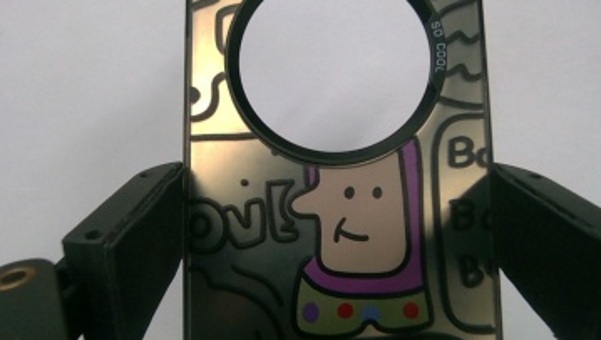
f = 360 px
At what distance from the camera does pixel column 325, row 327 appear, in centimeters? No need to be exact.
Roughly 8 cm.
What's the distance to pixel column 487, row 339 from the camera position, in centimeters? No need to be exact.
It's roughly 8 cm from the lens.
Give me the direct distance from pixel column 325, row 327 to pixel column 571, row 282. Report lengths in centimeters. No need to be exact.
~5 cm
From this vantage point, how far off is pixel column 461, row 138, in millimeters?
The depth is 86 mm.
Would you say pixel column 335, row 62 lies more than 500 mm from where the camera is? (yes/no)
no
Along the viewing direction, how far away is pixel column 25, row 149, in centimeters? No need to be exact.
Estimated at 20 cm.
